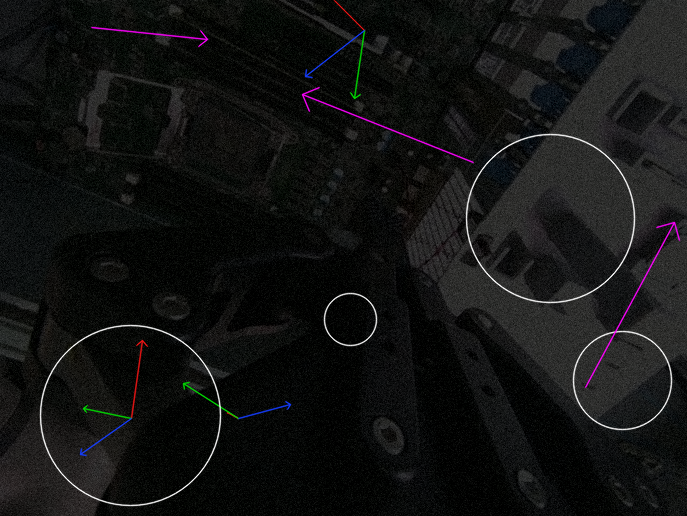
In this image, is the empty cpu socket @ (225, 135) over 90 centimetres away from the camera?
No
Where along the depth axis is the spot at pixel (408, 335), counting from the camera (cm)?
9.0 centimetres
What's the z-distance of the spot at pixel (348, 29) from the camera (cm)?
23.8 centimetres
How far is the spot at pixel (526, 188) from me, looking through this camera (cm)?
20.0 centimetres
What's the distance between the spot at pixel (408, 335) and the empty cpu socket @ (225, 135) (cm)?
29.6 centimetres
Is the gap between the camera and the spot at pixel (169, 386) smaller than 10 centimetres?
Yes
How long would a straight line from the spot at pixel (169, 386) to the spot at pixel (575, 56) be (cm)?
21.9 centimetres
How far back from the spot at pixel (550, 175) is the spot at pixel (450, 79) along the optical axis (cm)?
11.8 centimetres
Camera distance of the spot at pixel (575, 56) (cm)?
19.7 centimetres
